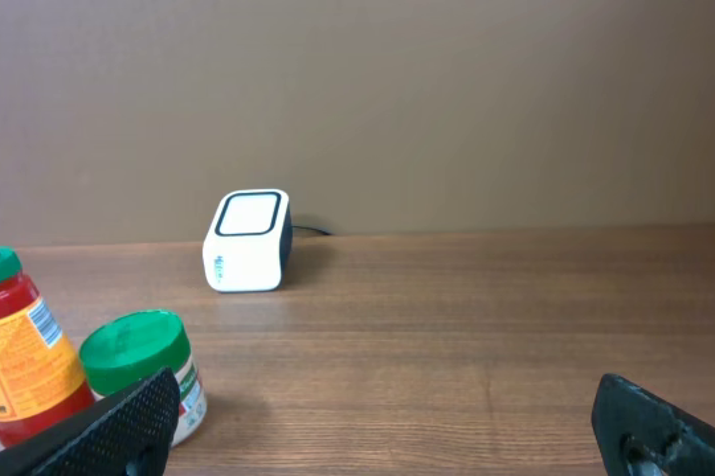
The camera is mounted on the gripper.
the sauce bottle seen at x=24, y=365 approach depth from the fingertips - 0.139 m
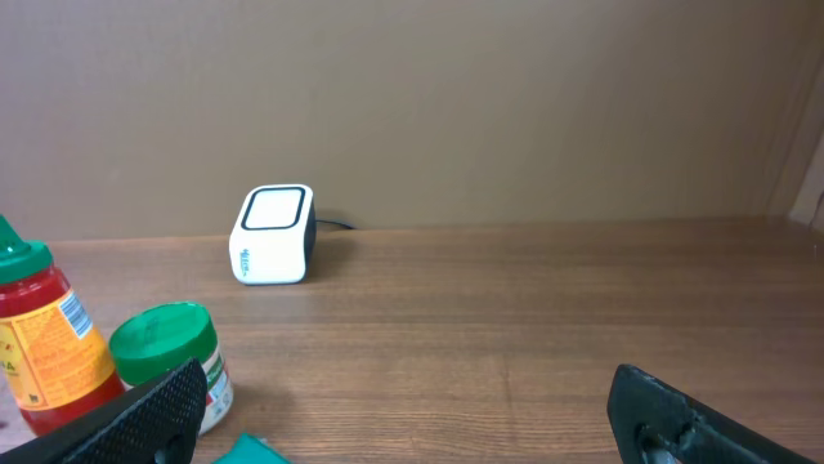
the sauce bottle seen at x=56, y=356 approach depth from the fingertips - 0.139 m
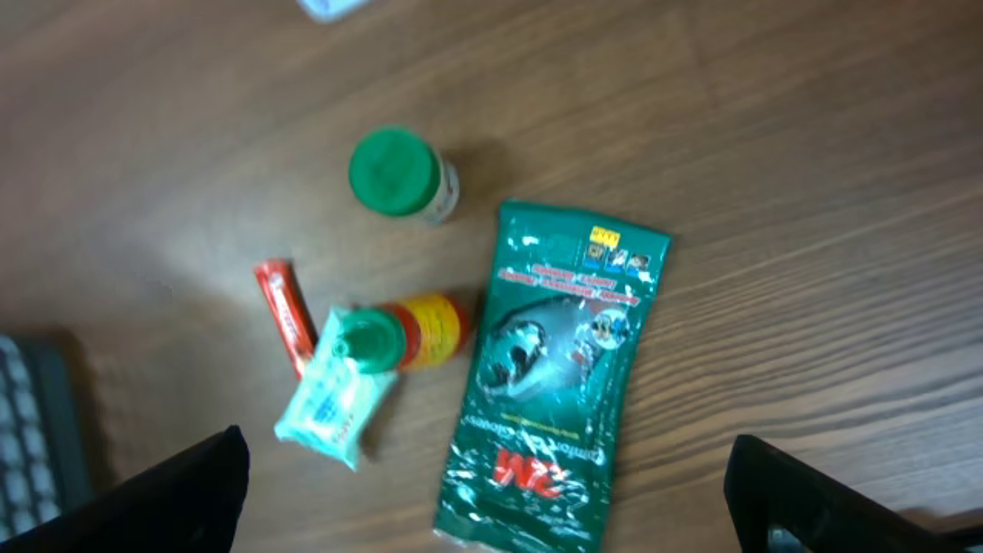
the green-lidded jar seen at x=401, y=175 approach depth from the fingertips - 0.292 m
